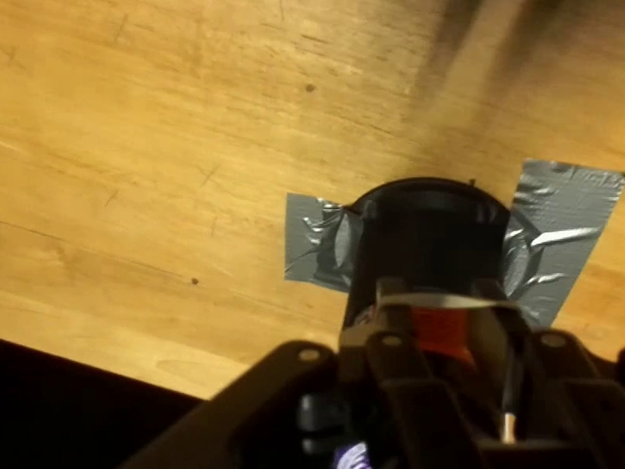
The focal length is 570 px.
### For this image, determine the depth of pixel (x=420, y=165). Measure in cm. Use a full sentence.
The distance between the camera and pixel (x=420, y=165) comes out to 28.8 centimeters.

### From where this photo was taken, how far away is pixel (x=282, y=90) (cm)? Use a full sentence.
Looking through the camera, pixel (x=282, y=90) is about 27.6 centimeters away.

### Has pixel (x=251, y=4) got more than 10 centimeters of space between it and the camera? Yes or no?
Yes

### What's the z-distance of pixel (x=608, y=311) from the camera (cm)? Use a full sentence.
Pixel (x=608, y=311) has a depth from the camera of 32.9 centimeters.

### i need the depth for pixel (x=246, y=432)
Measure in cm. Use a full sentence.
The camera is separated from pixel (x=246, y=432) by 9.6 centimeters.

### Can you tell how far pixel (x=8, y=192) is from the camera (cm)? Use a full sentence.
The distance from the camera to pixel (x=8, y=192) is 36.7 centimeters.

